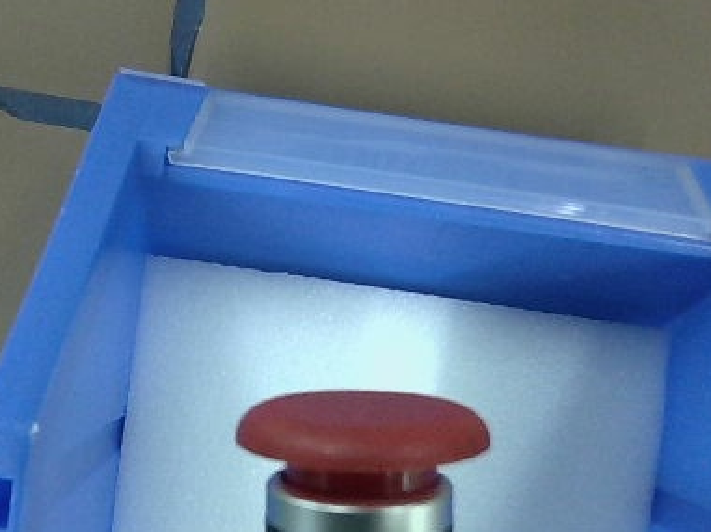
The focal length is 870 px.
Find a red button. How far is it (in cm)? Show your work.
Position in the image: (348, 443)
Opposite edges: (244, 446), (486, 446)
Span in pixels = 486 − 244 = 242 px
True span ≈ 4.0 cm
Distance = focal length × true span ÷ span in pixels = 870 × 4.0 ÷ 242 = 14.4 cm
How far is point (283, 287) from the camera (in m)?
0.279
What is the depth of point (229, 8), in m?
0.300
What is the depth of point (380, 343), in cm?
28.1
